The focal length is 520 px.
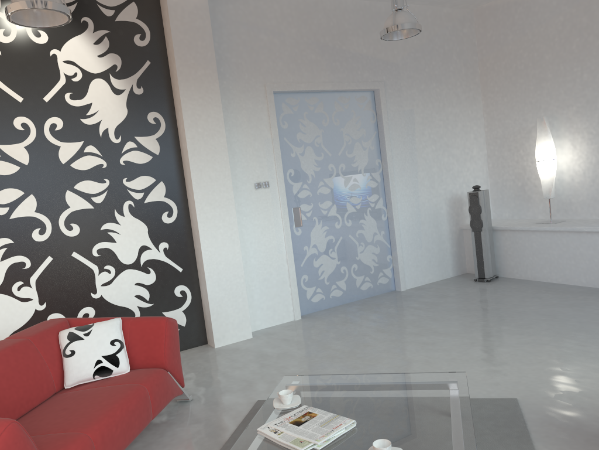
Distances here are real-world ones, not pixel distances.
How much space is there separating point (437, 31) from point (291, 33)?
7.21 ft

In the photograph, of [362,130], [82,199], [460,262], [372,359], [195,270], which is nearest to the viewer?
[372,359]

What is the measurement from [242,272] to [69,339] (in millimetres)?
2016

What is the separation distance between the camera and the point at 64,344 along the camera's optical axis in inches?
132

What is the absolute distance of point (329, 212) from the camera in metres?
5.99

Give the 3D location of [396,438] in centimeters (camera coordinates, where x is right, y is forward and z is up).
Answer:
(44, 233, -96)

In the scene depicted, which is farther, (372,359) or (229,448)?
(372,359)

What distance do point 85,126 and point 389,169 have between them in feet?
11.3

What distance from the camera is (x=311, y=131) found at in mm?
5857

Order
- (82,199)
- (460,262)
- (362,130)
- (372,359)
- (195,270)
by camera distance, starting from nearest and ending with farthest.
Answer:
1. (372,359)
2. (82,199)
3. (195,270)
4. (362,130)
5. (460,262)

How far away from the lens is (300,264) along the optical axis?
5.80 m

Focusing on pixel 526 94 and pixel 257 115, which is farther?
pixel 526 94

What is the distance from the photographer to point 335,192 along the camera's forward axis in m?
6.03

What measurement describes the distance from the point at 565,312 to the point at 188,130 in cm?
388

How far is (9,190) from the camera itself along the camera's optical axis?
4.30 meters

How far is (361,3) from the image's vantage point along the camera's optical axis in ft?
19.9

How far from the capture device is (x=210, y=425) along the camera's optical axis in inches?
132

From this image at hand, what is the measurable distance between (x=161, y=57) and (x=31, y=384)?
3.14 metres

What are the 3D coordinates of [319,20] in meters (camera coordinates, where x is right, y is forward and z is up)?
(0.22, 5.79, 2.28)

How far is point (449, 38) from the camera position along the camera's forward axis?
6.79 meters

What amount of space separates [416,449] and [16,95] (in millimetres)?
4091

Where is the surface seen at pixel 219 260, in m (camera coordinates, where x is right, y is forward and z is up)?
(-0.77, 5.02, -0.34)

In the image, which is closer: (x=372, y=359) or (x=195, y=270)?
(x=372, y=359)
